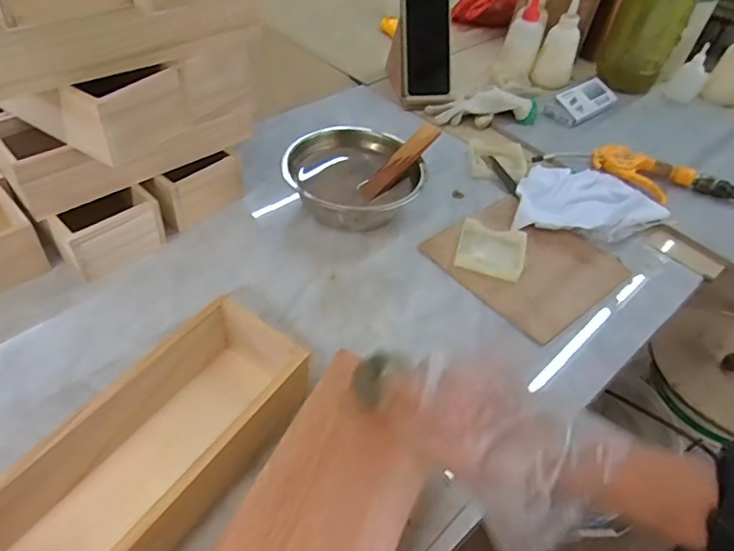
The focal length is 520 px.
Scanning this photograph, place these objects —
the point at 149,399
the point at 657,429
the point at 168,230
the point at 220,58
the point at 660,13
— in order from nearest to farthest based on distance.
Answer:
the point at 149,399
the point at 220,58
the point at 168,230
the point at 660,13
the point at 657,429

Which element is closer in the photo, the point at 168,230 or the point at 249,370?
the point at 249,370

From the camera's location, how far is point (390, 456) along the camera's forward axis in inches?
13.68

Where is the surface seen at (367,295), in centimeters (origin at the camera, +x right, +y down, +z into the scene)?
(0.0, 2.2, 56.8)

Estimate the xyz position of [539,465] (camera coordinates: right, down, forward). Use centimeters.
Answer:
(9.8, 10.8, 30.3)

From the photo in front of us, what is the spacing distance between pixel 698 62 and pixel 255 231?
2.814ft

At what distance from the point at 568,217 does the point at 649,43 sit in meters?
0.529

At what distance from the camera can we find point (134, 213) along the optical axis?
1.777 ft

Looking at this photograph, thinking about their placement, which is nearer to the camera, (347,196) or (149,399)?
(149,399)

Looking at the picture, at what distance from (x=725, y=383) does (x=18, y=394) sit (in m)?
1.241

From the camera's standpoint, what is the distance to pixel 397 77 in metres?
0.908

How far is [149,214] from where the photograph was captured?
554mm

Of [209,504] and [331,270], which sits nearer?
[209,504]

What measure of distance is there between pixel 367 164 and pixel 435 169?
151mm

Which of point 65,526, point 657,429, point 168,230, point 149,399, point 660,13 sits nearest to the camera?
point 65,526

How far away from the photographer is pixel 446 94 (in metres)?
0.886

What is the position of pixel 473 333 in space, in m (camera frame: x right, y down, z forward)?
(0.109, 0.061, 0.547)

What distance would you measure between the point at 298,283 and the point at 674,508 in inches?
15.24

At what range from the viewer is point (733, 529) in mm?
288

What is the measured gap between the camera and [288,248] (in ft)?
2.027

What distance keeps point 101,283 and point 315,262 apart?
0.236m

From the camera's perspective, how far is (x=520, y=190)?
2.354ft

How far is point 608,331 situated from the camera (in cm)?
54.7
